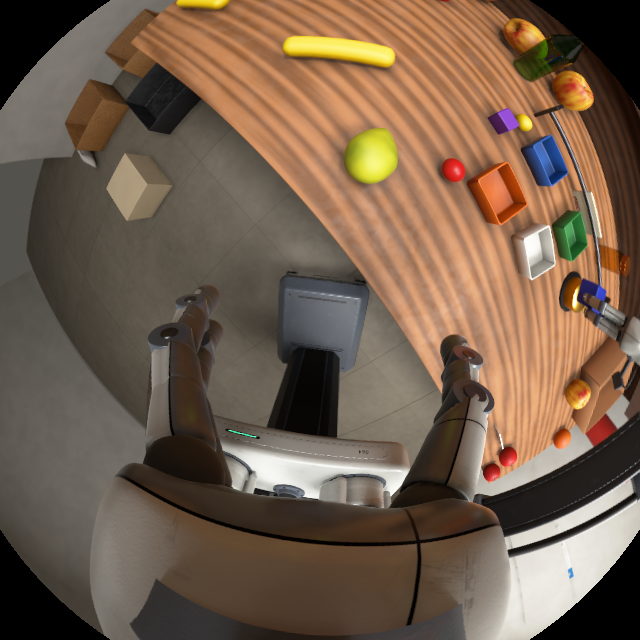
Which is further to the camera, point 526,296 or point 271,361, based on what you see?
point 271,361

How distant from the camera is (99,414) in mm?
2051

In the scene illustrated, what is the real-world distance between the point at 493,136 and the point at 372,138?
306 mm

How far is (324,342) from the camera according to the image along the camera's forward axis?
126.5 cm

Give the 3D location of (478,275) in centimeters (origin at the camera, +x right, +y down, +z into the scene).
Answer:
(34.5, -9.7, 41.3)

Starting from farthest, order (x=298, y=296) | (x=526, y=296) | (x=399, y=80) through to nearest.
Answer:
(x=298, y=296) > (x=526, y=296) > (x=399, y=80)

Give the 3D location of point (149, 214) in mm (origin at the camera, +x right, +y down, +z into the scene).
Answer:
(-1206, -746, 1197)

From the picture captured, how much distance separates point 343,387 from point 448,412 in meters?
1.742

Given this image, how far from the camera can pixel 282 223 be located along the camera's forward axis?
1.248 m

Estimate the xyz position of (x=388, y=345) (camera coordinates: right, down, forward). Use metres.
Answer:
(0.472, 0.176, 1.536)

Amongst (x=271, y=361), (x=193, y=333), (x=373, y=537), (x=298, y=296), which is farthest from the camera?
(x=271, y=361)

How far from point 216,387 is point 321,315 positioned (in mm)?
1331

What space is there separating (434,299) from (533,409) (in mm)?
732

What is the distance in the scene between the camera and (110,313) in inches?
65.98

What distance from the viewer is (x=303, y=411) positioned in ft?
2.801

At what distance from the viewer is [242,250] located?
4.382 feet

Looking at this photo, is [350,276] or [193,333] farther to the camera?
[350,276]

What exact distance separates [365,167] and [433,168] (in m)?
0.165

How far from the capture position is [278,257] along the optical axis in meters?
1.340

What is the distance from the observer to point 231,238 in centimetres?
130.6

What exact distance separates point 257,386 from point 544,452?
338.9 centimetres

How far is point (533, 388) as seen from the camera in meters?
0.537

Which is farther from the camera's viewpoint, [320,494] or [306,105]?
[320,494]
